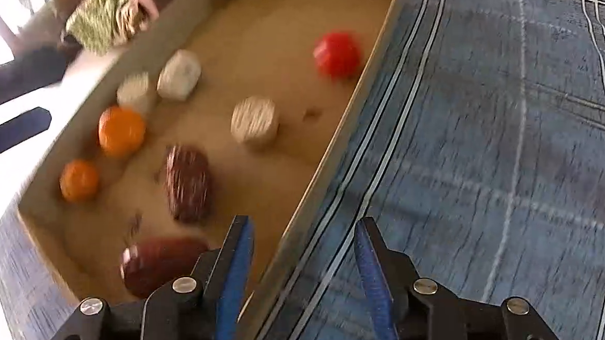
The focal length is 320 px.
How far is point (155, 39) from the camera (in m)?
0.25
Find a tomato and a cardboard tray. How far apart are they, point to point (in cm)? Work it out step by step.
Tomato: at (336, 54), depth ≈ 18.3 cm
Cardboard tray: at (253, 23), depth ≈ 26.3 cm
Difference in the image plane ≈ 8.1 cm
Depth difference = 26.3 - 18.3 = 8.0 cm
Straight-line distance = sqrt(difference in the image plane^2 + depth difference^2) = sqrt(8.1^2 + 8.0^2) = 11.4 cm
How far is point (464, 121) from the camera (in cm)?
16.2
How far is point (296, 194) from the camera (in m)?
0.16
